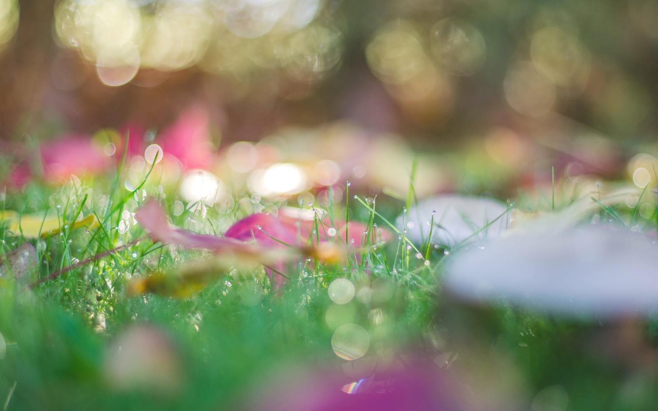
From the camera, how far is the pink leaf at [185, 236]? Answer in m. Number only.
0.282
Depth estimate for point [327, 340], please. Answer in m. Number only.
0.260
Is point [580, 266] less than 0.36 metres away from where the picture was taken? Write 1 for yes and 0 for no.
1
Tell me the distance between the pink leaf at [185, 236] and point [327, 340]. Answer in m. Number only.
0.071
